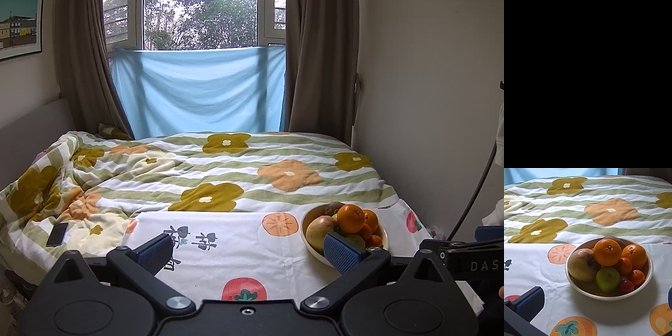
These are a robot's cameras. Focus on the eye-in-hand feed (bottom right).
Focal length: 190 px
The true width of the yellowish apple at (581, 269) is 0.059 meters.
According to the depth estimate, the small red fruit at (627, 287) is 0.387 meters from the camera.
